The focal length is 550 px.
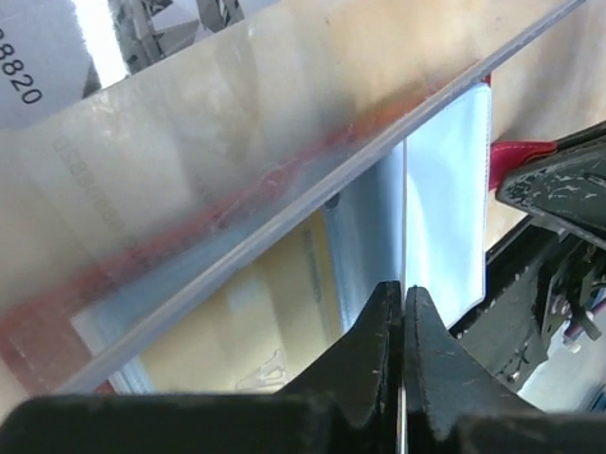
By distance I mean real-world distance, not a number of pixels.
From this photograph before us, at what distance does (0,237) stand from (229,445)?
3.40 inches

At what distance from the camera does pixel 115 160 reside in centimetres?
11.2

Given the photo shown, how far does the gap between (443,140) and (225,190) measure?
0.065 meters

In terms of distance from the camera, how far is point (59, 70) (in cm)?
8.6

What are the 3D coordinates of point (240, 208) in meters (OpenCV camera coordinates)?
(-0.014, -0.004, 0.133)

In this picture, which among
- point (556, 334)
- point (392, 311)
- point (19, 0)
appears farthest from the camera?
point (556, 334)

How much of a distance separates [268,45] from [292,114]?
1.8 cm

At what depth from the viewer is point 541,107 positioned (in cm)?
23.3

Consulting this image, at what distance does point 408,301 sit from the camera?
126 mm

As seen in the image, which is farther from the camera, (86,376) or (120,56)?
(86,376)

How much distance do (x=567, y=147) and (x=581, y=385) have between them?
0.415 metres

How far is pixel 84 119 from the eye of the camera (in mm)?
106

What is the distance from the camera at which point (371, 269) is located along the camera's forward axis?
0.553 ft

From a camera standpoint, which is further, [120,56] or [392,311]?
[392,311]

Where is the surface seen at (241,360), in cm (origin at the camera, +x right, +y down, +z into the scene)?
(-1.7, 3.7, 16.0)

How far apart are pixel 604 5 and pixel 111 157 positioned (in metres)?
0.240

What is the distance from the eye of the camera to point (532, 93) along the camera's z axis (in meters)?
0.223

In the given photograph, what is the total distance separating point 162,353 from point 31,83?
7.5 cm

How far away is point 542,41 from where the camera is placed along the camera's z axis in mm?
212

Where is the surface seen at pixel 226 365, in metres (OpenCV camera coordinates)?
(-0.020, 0.038, 0.157)

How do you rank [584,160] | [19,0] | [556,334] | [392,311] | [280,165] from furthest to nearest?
1. [556,334]
2. [584,160]
3. [280,165]
4. [392,311]
5. [19,0]

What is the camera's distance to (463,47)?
17.6 centimetres
